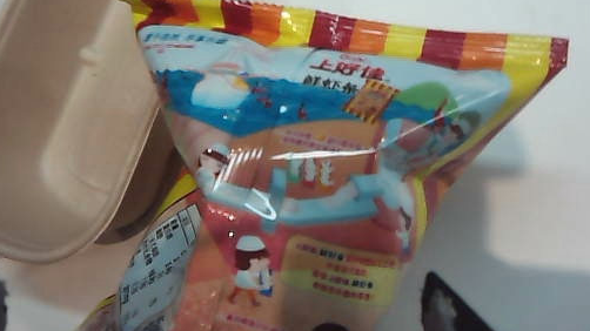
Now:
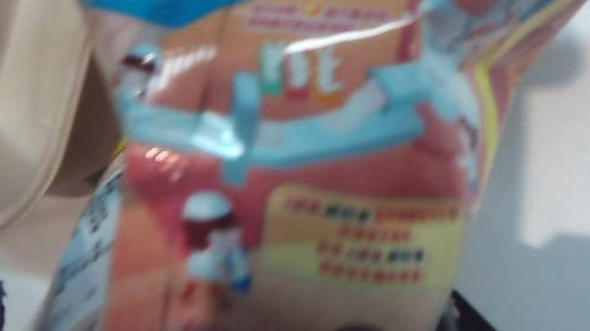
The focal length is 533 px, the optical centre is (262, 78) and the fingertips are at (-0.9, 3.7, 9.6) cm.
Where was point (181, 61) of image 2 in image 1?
[241, 157]
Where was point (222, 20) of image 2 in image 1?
[267, 136]
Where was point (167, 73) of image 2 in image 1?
[232, 163]
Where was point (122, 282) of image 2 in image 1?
[193, 285]
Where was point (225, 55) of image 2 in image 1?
[267, 157]
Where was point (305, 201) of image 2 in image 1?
[308, 246]
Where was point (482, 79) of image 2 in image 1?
[418, 186]
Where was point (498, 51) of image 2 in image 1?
[428, 171]
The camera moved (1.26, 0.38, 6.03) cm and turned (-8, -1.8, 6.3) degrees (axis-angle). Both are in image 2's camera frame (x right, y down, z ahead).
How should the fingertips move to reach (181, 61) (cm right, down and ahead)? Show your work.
Match in image 1: (241, 157)
Lens distortion: small
With the camera's turn undone = (241, 157) rotated by (8, 1.8, -6.3) degrees = (263, 83)
Parallax in x = 263 - 181 = 82 px
Pixels from centre = 263 - 262 = 1 px
Depth = (focal length * move right - pixels from centre * move ahead) / parallax = (533 * 1.26 - 1 * 6.03) / 82 = (671.58 - 6.03) / 82 = 665.55 / 82 = 8.1 cm
Right of the camera = (x - centre x) * depth / focal length = (181 - 262) * 8.1 / 533 = -1.2 cm
Down from the camera = (y - centre y) * depth / focal length = (61 - 78) * 8.1 / 533 = -0.3 cm
Offset = (right, down, depth) - fingertips = (-1.2, -0.3, 8.1) - (-0.9, 3.7, 9.6) = (-0.3, -4.0, -1.5) cm
Between the fingers? no
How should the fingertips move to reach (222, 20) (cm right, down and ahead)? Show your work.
Match in image 1: (267, 136)
Lens distortion: small
With the camera's turn undone = (267, 136) rotated by (8, 1.8, -6.3) degrees = (286, 60)
Parallax in x = 286 - 222 = 64 px
Pixels from centre = 286 - 262 = 24 px
Depth = (focal length * move right - pixels from centre * move ahead) / parallax = (533 * 1.26 - 24 * 6.03) / 64 = (671.58 - 144.72) / 64 = 526.86 / 64 = 8.2 cm
Right of the camera = (x - centre x) * depth / focal length = (222 - 262) * 8.2 / 533 = -0.6 cm
Down from the camera = (y - centre y) * depth / focal length = (20 - 78) * 8.2 / 533 = -0.9 cm
Offset = (right, down, depth) - fingertips = (-0.6, -0.9, 8.2) - (-0.9, 3.7, 9.6) = (0.3, -4.6, -1.4) cm
Between the fingers? no
